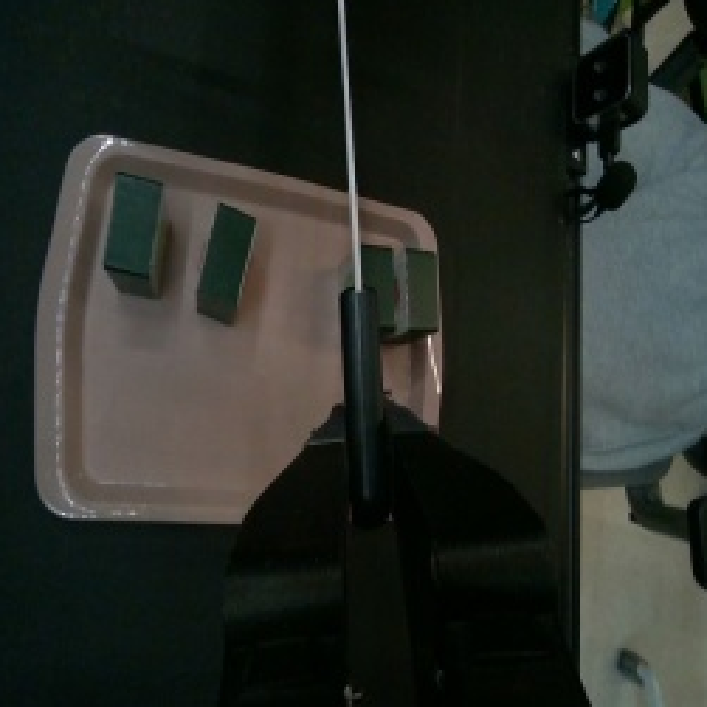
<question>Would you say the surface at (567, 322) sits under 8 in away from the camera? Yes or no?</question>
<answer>No.</answer>
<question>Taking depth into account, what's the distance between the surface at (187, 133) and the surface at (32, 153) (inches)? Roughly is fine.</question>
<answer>3 in.</answer>
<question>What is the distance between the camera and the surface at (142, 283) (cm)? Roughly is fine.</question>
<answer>21 cm.</answer>
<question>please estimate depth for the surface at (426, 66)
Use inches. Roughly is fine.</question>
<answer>11 in.</answer>
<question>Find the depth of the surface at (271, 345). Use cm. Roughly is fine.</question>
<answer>25 cm.</answer>
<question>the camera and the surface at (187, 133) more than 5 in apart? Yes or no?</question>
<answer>Yes.</answer>
